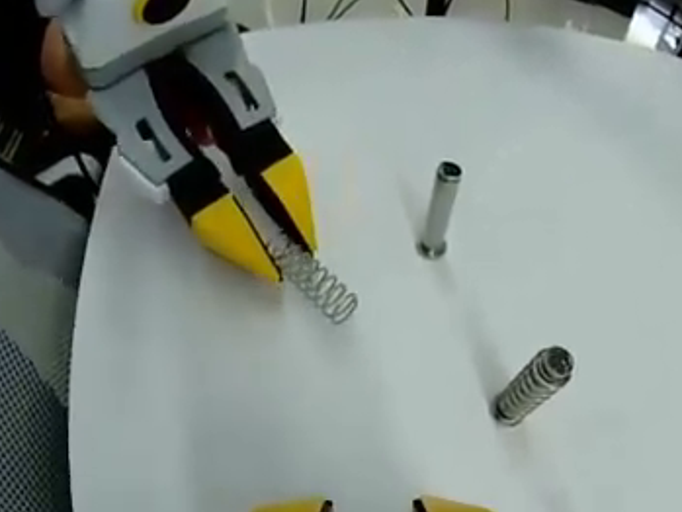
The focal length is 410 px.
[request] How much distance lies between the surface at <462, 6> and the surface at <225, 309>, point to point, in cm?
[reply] Roughly 310.4cm.
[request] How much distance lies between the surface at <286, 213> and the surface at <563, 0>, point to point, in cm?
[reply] Roughly 461.3cm.
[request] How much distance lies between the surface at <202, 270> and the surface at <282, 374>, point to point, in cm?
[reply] Roughly 8.0cm.
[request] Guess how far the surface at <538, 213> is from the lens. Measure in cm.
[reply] Roughly 24.6cm.
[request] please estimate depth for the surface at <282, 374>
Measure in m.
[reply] Roughly 0.183m.
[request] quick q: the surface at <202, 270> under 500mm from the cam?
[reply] Yes.
